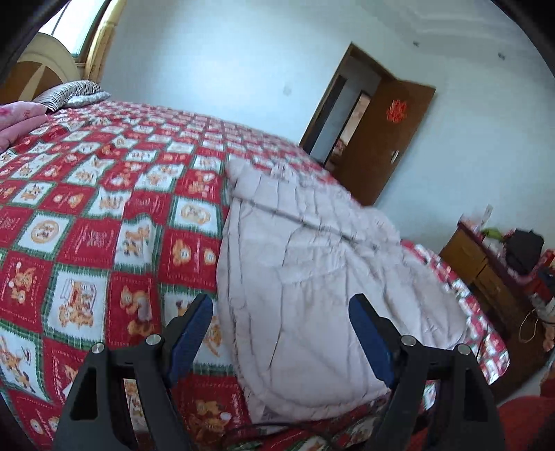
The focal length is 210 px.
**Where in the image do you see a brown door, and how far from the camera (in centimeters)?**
x=382, y=139, 225 cm

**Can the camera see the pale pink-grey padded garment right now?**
Yes

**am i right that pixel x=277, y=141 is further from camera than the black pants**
Black pants not visible

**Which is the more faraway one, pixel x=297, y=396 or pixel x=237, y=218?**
Pixel x=237, y=218

